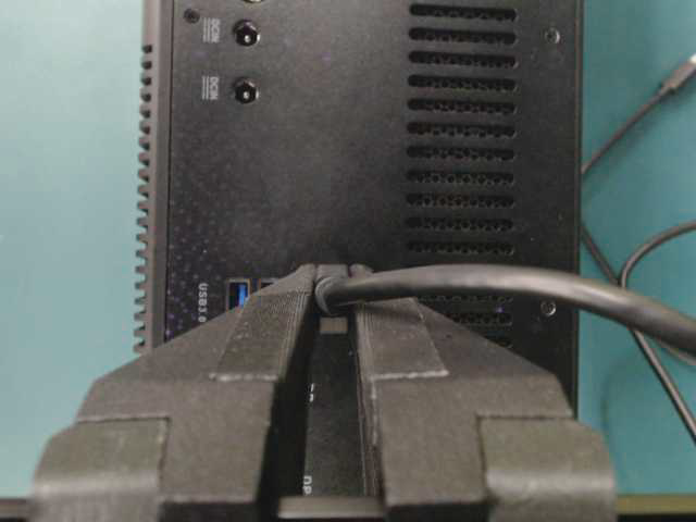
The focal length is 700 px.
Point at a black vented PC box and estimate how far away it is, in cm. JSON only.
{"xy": [383, 135], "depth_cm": 19.6}
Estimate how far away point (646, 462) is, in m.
0.440
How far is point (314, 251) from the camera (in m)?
0.194
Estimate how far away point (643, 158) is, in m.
0.449
